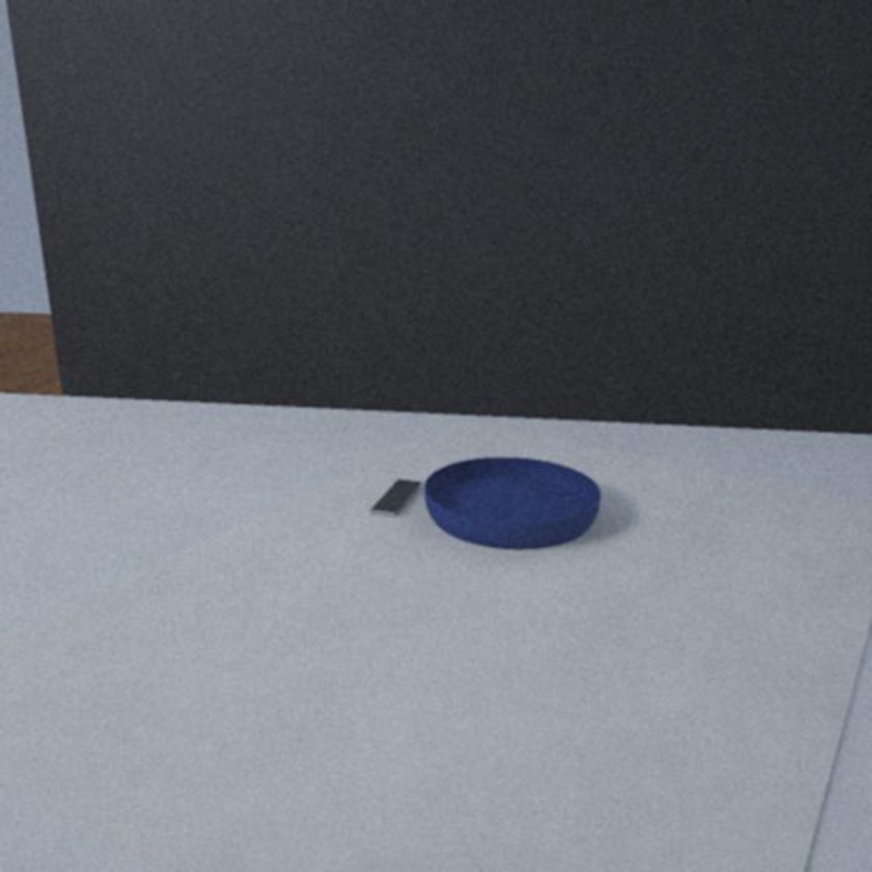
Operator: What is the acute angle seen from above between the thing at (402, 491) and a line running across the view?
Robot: about 74 degrees
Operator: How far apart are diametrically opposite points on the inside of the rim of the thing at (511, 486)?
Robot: about 123 mm
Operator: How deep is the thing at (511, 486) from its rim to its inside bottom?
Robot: about 16 mm
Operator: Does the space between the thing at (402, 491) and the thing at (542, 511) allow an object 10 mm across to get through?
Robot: yes
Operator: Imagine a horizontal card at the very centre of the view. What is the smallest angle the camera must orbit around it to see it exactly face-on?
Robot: about 71 degrees
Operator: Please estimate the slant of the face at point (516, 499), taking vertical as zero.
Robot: about 90 degrees
